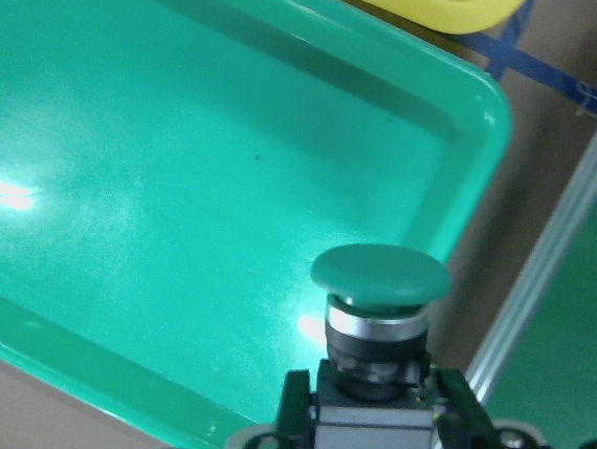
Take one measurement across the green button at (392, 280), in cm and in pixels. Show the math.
Actual size ~ 3.8 cm
Opposite edges: (314, 280), (448, 280)
Apparent size = 448 - 314 = 134 px
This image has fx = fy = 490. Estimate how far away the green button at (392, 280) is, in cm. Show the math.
Distance = focal length * actual size / apparent size = 490 * 3.8 / 134 = 13.9 cm
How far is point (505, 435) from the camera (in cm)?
11.2
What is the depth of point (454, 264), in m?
0.271
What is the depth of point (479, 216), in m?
0.267
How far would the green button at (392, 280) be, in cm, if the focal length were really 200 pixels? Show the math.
Distance = focal length * actual size / apparent size = 200 * 3.8 / 134 = 5.7 cm
